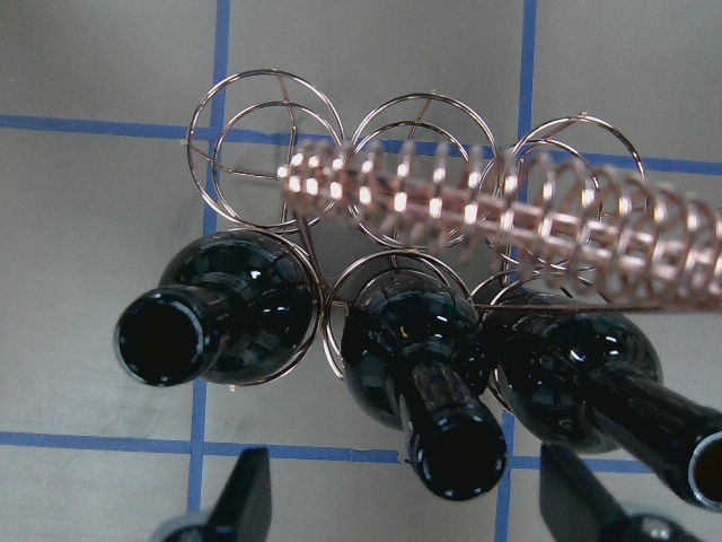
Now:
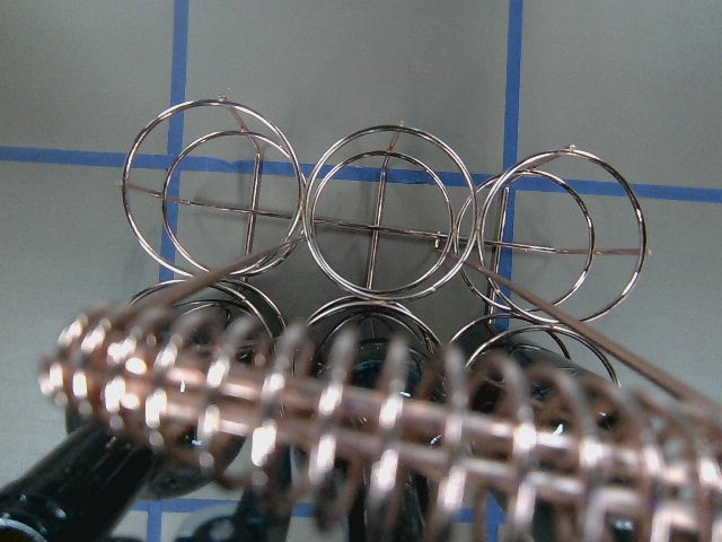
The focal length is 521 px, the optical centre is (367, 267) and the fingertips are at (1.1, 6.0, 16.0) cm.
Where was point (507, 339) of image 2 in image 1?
[520, 289]
